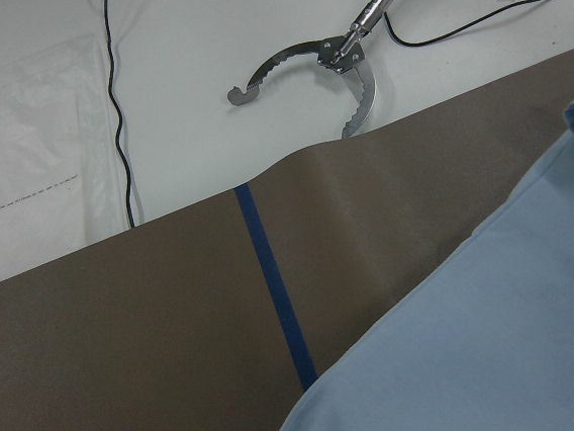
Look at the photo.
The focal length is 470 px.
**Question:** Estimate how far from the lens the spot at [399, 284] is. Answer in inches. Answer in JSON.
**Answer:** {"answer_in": 10.8}

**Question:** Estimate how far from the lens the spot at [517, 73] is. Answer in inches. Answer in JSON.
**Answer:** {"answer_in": 12.8}

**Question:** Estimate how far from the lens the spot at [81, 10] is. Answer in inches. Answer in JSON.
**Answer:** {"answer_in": 25.5}

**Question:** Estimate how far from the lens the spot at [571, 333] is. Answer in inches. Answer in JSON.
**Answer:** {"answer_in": 9.4}

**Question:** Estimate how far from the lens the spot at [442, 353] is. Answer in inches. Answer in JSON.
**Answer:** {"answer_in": 9.3}

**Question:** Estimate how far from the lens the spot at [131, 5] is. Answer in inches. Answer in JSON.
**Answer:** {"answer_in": 24.9}

